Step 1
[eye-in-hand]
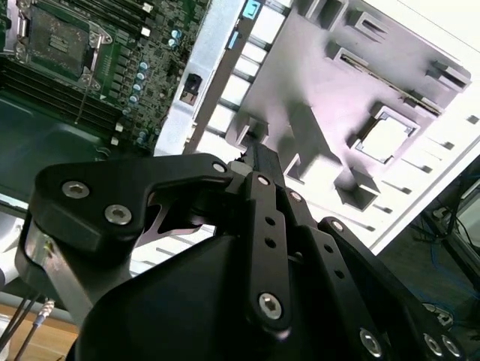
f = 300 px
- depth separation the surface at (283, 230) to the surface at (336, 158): 15 cm
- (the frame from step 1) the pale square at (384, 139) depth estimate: 36 cm
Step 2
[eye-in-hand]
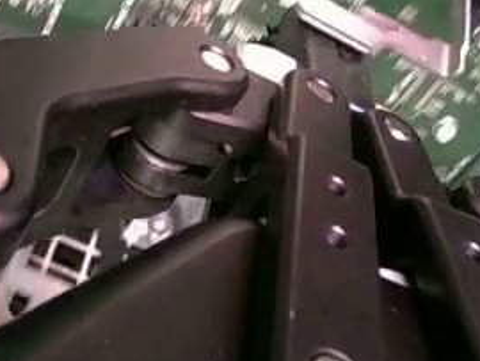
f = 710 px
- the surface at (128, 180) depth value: 11 cm
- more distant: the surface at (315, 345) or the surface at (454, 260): the surface at (454, 260)
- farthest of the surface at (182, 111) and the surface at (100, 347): the surface at (182, 111)
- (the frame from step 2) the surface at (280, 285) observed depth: 8 cm
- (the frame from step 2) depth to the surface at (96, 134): 10 cm
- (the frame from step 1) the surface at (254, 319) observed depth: 6 cm
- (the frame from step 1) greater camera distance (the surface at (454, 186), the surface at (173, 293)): the surface at (454, 186)
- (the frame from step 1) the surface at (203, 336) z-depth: 6 cm
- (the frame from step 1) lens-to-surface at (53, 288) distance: 8 cm
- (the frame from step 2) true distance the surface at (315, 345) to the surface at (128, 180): 5 cm
